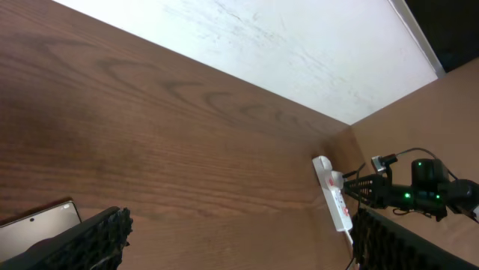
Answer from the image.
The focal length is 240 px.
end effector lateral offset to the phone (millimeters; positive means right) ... -205
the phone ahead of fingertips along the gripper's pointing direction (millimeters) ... 112
